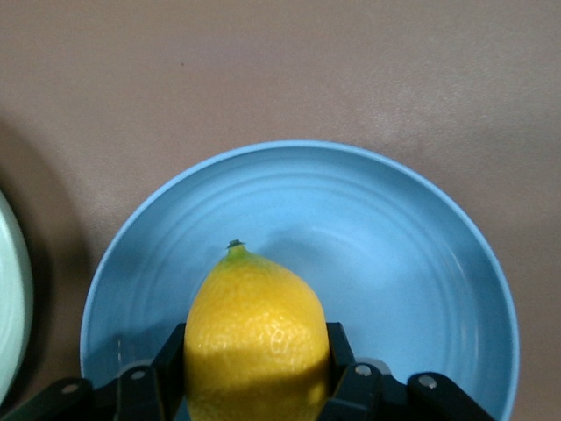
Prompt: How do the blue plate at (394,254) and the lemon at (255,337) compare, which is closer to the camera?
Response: the lemon

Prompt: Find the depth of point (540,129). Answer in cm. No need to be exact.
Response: 17 cm from the camera.

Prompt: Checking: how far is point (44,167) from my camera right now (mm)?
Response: It's 178 mm away.

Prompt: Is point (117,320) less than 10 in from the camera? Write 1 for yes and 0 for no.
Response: 1

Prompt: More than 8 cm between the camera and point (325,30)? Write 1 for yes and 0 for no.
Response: 1

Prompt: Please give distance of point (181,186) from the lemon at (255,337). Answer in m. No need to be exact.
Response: It's about 0.08 m.

